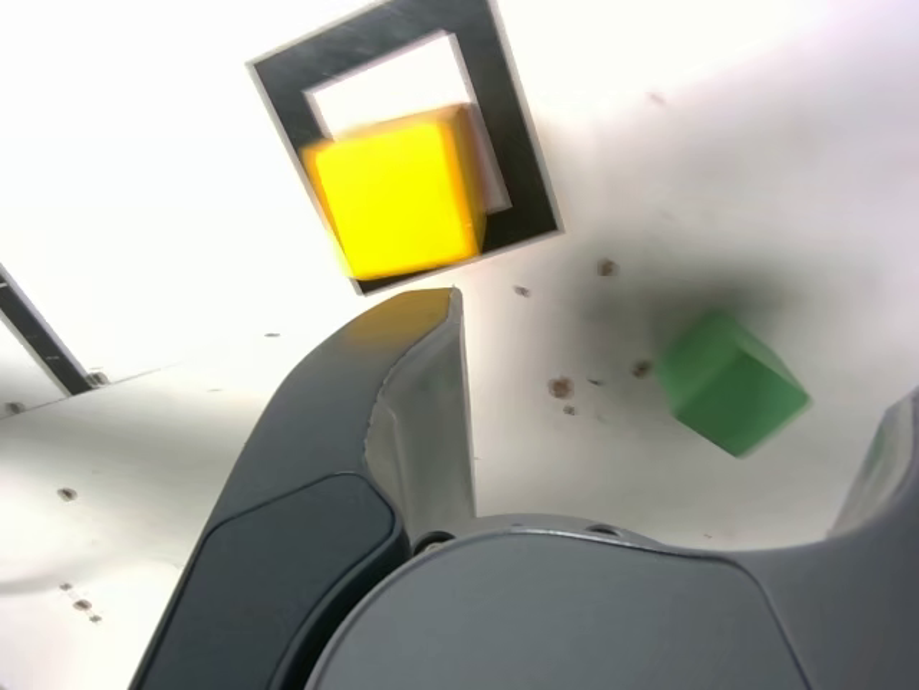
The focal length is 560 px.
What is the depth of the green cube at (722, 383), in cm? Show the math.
Real size ~ 5.6 cm
Opposite edges: (678, 338), (771, 432)
Size in the image = sqrt((771 - 678)**2 + (432 - 338)**2) = 132 px
Depth = focal length * real size / size in the image = 560 * 5.6 / 132 = 23.8 cm
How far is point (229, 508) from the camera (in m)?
0.072
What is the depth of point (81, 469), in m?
0.342
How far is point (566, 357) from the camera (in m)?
0.271
